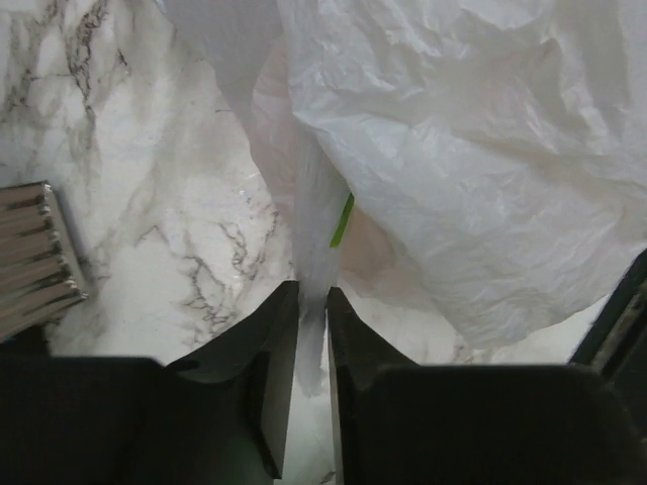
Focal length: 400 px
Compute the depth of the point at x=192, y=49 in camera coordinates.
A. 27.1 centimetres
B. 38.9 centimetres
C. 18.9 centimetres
C
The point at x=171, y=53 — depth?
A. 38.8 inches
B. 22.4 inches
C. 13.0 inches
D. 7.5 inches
D
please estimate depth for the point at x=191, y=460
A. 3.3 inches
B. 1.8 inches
B
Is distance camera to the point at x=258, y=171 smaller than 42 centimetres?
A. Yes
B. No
A
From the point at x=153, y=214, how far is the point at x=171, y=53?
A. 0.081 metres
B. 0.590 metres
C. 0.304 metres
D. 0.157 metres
A
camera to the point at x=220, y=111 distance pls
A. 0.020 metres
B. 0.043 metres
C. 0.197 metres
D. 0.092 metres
C
